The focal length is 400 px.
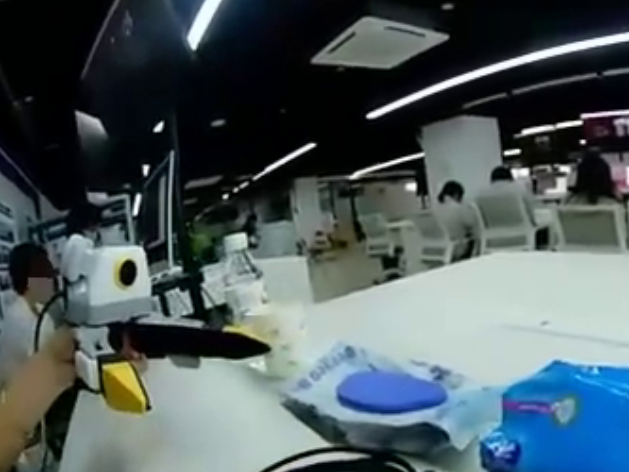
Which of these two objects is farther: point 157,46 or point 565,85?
point 565,85

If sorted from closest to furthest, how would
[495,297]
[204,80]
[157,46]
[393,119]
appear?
[495,297] → [157,46] → [204,80] → [393,119]

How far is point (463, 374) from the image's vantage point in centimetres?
36.8

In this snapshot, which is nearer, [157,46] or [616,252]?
[157,46]

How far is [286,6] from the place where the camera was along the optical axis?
315.9 cm

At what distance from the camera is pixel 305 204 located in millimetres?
5948

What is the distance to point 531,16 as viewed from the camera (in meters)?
3.196

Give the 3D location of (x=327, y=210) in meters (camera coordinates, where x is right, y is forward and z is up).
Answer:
(0.186, 5.907, 0.372)

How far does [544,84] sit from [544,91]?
0.679 feet

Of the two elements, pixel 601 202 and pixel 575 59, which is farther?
pixel 575 59

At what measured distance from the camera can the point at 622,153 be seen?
2824mm

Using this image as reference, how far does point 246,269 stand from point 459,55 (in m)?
4.603

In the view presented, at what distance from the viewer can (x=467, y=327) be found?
1.676ft

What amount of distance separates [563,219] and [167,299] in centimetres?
243.2

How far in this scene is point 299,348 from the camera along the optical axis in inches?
18.44

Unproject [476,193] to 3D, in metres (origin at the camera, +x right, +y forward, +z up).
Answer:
(1.343, 3.181, 0.391)

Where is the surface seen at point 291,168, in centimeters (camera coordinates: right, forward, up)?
(-37.7, 603.4, 101.1)

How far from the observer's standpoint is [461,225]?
339.5cm

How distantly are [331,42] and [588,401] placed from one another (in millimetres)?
3880

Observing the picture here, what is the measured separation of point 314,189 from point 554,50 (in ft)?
12.255

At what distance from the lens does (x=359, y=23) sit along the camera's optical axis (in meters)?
3.179

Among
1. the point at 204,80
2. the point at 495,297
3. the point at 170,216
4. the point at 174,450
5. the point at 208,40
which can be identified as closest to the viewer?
the point at 174,450

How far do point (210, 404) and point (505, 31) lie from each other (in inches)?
174.53
